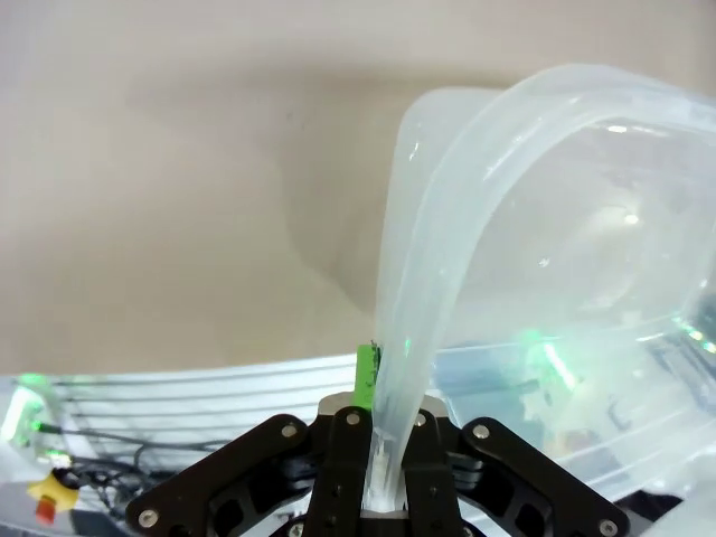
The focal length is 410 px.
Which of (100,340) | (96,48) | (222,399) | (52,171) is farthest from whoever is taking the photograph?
(222,399)

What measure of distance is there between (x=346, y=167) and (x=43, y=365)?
0.846ft

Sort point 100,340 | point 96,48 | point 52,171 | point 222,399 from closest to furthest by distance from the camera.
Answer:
point 96,48 → point 52,171 → point 100,340 → point 222,399

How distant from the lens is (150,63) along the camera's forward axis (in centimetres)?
15.5

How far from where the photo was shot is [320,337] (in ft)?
0.833

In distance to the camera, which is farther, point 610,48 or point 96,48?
point 610,48

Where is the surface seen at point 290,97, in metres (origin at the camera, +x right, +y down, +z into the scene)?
(-0.032, -0.083, 0.177)

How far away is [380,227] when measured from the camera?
221mm

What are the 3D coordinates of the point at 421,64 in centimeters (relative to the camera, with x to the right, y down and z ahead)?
(3.1, -10.2, 17.8)

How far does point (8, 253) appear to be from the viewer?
18.5 cm

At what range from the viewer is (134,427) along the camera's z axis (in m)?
0.462

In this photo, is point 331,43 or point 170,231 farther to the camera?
point 170,231

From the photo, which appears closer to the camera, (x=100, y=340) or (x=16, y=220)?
(x=16, y=220)

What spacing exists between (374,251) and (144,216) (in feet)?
0.421

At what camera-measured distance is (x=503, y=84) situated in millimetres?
188

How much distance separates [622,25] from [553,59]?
63 mm

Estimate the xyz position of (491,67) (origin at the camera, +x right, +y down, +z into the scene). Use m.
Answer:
(0.069, -0.106, 0.183)

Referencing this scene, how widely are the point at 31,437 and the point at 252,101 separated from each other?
1.688 feet

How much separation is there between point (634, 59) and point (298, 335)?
0.280 m

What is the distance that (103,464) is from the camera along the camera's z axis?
47.0 centimetres

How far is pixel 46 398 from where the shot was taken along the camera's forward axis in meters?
0.405

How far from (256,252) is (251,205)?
27 mm

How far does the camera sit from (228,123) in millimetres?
179
